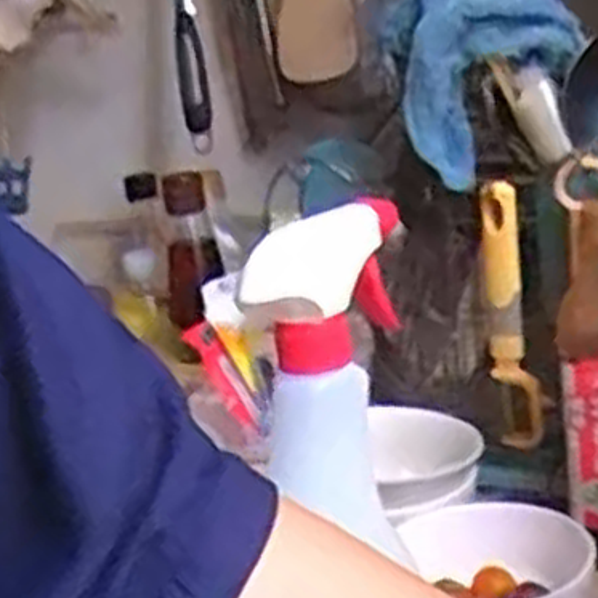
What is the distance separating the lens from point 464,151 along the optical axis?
78.3 centimetres

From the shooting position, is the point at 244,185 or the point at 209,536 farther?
the point at 244,185

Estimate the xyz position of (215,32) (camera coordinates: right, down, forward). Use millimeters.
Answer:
(-76, -243, 1077)

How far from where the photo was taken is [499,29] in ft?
2.42

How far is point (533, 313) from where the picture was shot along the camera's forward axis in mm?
837

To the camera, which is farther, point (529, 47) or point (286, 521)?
point (529, 47)

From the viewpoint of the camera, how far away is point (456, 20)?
73.0 cm

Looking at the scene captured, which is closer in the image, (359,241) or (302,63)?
(359,241)

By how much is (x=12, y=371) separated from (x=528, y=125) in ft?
1.75

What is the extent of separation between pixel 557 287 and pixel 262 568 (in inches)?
19.94

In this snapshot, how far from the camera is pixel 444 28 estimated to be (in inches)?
29.05

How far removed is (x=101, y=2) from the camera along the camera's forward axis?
1.11 meters

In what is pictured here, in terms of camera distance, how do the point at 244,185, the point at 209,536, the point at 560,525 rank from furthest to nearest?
1. the point at 244,185
2. the point at 560,525
3. the point at 209,536

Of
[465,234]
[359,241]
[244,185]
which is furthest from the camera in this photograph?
[244,185]

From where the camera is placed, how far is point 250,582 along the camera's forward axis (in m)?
0.35

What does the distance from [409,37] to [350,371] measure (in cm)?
33.2

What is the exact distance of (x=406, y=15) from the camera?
77.5 centimetres

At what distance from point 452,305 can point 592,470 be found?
0.516 feet

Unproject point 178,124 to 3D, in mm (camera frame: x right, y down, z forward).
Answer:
(-113, -164, 1110)

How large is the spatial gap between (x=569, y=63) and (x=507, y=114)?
5.2 centimetres

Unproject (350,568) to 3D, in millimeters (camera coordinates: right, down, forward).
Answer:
(16, 84, 365)

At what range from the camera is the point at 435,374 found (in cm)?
87.8

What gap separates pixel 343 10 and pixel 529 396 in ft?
1.23
